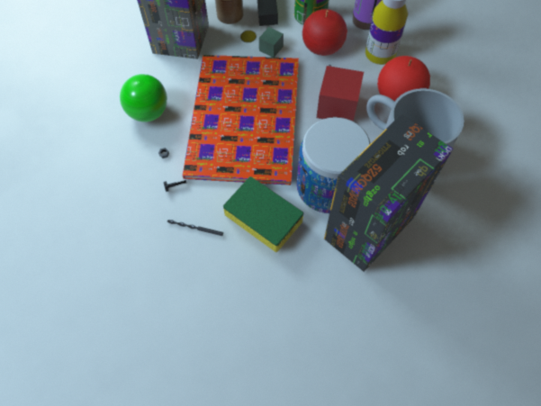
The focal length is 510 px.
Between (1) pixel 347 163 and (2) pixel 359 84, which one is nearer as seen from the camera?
(1) pixel 347 163

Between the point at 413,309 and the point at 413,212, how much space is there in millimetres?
114

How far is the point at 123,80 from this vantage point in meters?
0.778

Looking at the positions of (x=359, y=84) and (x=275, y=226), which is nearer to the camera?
(x=275, y=226)

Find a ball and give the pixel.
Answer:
(143, 97)

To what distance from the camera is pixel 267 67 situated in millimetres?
773

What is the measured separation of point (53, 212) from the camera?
26.59 inches

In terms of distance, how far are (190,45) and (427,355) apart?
0.536 meters

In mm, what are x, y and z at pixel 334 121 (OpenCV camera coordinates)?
(75, -96, 614)

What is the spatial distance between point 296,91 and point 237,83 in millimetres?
89

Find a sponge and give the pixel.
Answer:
(263, 213)

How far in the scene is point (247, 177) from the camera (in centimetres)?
68.6

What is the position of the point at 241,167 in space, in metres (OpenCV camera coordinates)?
(-0.039, -0.048, 0.693)

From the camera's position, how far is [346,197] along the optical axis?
0.534 meters

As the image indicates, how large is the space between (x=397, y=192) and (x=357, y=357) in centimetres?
20.6

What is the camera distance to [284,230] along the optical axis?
0.632m

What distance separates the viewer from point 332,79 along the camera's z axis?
708 mm

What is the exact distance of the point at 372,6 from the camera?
77.8cm
